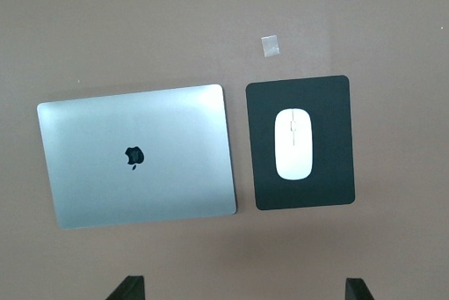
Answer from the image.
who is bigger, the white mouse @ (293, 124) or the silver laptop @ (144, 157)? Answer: The silver laptop
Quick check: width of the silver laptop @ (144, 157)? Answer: About 20.8 cm
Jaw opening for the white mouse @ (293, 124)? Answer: About 5.9 cm
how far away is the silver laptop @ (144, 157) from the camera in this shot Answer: About 54.9 cm
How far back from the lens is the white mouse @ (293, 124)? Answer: About 54.3 cm
